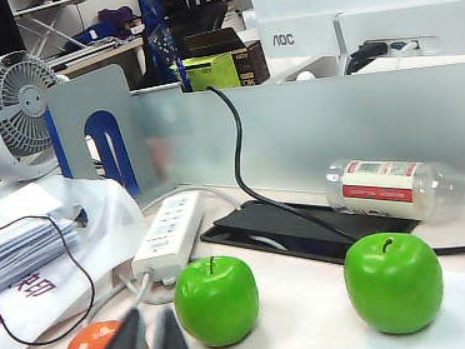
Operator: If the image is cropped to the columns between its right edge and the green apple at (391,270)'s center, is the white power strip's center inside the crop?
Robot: no
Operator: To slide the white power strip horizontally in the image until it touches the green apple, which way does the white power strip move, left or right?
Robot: right
